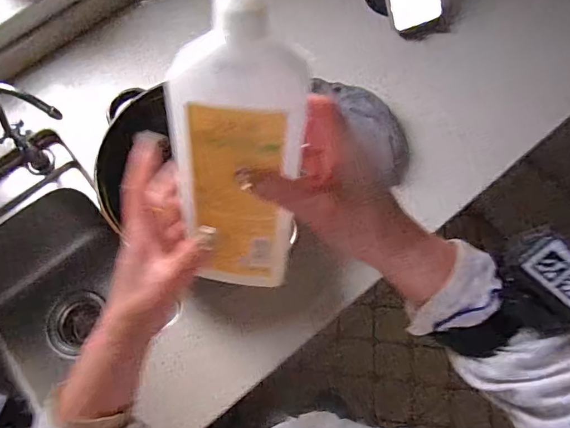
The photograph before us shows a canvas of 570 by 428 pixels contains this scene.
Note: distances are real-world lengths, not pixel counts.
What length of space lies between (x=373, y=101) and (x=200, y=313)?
0.370 m

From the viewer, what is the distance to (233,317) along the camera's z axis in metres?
0.524

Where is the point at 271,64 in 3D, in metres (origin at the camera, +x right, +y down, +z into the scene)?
(-0.009, -0.084, 0.250)

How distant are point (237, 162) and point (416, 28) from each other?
0.537m

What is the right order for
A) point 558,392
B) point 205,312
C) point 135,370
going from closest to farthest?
point 558,392 < point 135,370 < point 205,312

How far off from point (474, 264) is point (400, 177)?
0.314m

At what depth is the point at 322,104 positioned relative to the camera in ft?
1.003

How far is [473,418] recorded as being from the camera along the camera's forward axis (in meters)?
0.468

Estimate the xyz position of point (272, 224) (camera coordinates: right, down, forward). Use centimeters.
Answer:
(-1.1, 0.8, 32.5)

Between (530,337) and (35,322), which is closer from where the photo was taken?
(530,337)

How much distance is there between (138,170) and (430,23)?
0.558 meters

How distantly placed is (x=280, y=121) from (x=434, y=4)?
54.1cm

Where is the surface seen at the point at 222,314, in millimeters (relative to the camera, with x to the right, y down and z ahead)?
(-79, 122, 521)

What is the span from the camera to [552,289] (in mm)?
272

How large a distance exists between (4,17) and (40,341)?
0.521 meters

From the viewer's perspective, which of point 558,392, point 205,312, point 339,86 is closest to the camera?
point 558,392

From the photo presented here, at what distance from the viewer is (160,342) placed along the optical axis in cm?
49.5

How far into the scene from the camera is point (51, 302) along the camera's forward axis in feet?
2.343

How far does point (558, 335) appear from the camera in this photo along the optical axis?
29.1cm

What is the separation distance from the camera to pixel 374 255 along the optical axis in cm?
30.5

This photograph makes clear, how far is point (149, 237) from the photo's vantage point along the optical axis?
31.9 centimetres

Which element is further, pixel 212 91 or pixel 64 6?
pixel 64 6

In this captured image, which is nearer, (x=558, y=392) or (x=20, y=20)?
(x=558, y=392)
